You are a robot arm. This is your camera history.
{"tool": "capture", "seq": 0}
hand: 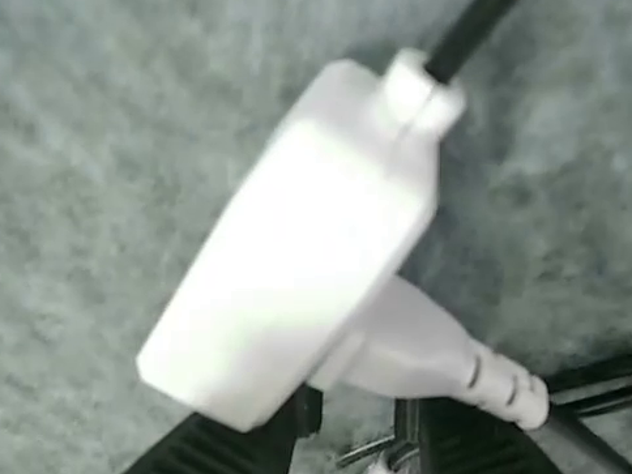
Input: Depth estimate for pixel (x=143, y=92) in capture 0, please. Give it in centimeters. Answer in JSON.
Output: {"estimate_cm": 9}
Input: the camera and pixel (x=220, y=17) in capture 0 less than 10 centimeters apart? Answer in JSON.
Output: {"estimate": true}
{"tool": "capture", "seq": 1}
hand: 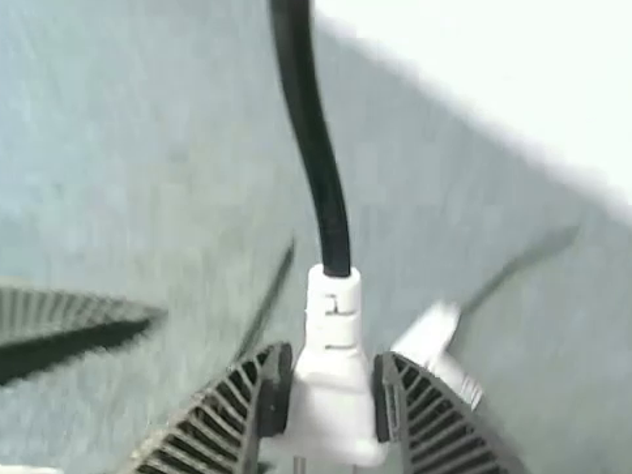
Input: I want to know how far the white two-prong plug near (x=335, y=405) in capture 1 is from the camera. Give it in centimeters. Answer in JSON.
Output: {"estimate_cm": 12}
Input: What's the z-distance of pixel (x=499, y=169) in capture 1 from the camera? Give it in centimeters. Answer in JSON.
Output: {"estimate_cm": 44}
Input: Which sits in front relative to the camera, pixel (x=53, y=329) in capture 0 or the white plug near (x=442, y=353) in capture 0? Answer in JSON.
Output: {"estimate": "white plug near (x=442, y=353) in capture 0"}
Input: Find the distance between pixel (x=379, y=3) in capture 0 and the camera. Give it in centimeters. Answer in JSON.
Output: {"estimate_cm": 7}
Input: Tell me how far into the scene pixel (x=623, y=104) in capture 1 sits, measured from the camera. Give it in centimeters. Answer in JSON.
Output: {"estimate_cm": 39}
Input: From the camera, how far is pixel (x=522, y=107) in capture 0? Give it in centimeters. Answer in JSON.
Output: {"estimate_cm": 8}
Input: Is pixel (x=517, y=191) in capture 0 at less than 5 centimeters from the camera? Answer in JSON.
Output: {"estimate": false}
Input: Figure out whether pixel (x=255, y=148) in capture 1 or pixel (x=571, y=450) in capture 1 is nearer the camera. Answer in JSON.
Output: {"estimate": "pixel (x=571, y=450) in capture 1"}
